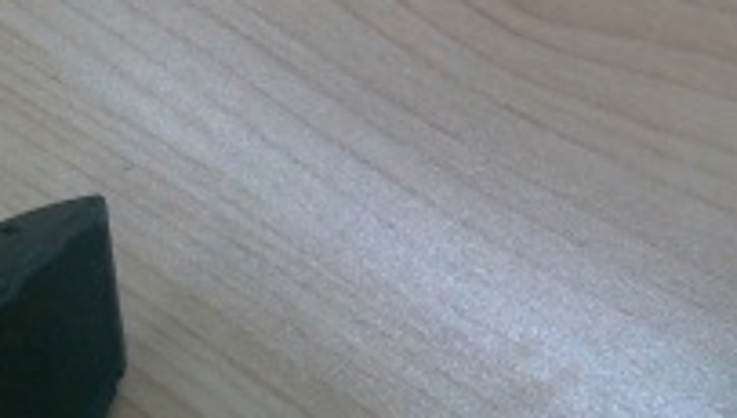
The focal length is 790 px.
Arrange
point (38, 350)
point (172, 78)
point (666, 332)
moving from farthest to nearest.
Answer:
point (172, 78) > point (666, 332) > point (38, 350)

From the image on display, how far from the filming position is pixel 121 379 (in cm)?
10.1

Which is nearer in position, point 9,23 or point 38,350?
point 38,350

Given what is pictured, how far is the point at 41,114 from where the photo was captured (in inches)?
4.65

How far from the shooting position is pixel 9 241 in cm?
7.6

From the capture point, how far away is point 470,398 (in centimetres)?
9.7

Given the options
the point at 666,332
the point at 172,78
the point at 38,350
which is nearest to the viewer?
the point at 38,350

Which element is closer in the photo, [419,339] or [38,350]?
[38,350]

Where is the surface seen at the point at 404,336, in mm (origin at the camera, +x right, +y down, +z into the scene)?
(5, 16, 101)

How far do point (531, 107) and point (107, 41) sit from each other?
65mm

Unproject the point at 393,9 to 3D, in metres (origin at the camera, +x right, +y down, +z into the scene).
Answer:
(0.004, -0.031, 0.122)

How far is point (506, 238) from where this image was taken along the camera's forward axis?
10.5 cm

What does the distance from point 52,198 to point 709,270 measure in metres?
0.090

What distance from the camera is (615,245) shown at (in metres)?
0.103

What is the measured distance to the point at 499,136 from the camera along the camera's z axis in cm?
11.1

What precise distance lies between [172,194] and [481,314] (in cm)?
4.5

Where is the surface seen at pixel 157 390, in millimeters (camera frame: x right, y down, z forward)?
(-26, 22, 100)

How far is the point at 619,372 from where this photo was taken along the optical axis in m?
0.097

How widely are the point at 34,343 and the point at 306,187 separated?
4.6cm

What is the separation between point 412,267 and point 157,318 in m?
0.033

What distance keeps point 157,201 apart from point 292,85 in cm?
2.6

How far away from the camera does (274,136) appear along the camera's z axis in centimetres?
11.4
